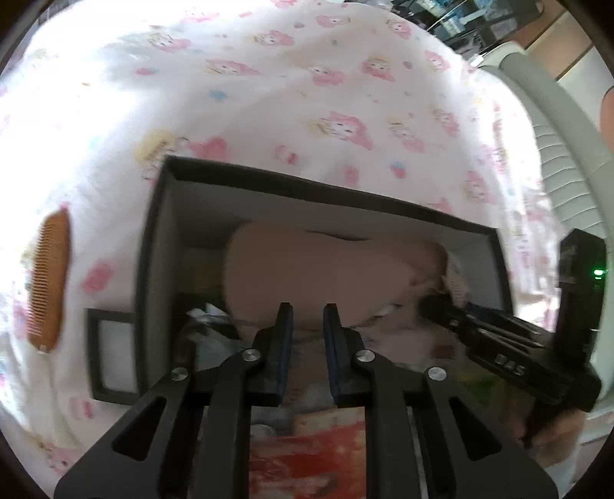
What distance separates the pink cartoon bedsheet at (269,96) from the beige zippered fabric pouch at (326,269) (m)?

They're about 0.229 meters apart.

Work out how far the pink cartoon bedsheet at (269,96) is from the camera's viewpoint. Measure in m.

The depth is 0.243 meters.

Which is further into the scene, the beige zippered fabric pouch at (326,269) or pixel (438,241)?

Pixel (438,241) lies farther out.

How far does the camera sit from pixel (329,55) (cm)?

It's about 35.1 centimeters away.

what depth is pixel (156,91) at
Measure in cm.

Approximately 17.4 centimeters.

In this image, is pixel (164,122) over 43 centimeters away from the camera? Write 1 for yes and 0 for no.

0

